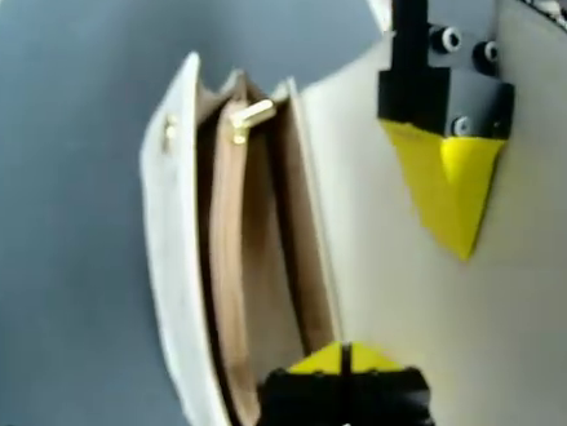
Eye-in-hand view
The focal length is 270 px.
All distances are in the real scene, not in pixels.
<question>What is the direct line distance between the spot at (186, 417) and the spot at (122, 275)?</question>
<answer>Approximately 12.0 cm.</answer>
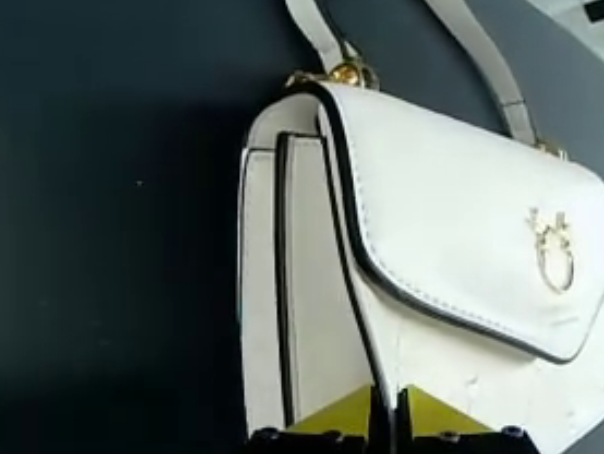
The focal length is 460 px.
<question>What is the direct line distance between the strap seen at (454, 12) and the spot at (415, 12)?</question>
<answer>Approximately 2.8 cm.</answer>
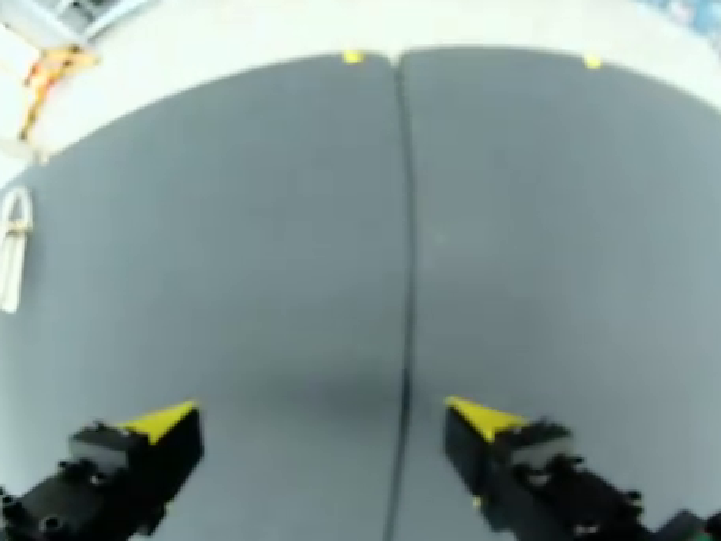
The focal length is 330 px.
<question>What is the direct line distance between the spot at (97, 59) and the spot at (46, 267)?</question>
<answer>Approximately 287.8 cm.</answer>
